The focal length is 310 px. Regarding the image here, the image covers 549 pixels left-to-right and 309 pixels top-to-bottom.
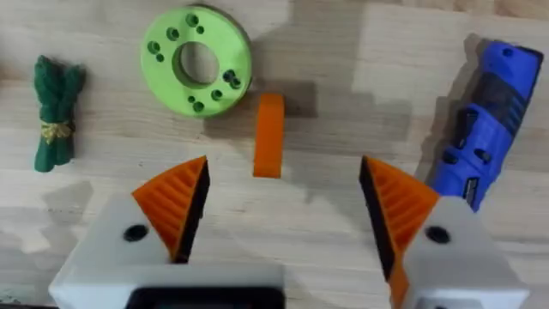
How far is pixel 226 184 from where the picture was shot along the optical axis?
321 mm

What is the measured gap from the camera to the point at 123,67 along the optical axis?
27.3 cm

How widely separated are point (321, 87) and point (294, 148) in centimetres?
6.3

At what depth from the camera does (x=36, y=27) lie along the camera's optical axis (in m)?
0.259

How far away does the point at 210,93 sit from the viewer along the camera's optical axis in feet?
0.859

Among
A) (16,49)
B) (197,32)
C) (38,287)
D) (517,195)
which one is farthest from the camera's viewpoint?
(38,287)

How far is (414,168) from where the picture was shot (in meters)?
0.314

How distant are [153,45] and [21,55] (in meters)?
0.121

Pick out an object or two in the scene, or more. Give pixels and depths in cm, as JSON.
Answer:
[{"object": "blue screwdriver", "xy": [480, 136], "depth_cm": 26.1}]

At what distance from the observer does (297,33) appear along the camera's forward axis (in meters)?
0.262

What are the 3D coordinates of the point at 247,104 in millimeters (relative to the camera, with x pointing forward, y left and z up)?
(286, 28, 41)

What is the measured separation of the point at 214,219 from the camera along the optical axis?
339 mm

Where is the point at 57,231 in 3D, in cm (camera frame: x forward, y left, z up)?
(34.6, 24.4, -9.1)

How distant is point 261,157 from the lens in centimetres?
21.9

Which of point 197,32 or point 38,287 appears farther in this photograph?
point 38,287

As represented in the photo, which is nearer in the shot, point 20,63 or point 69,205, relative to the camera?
point 20,63

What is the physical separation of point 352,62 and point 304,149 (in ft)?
0.302

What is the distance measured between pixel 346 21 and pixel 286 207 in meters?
0.189
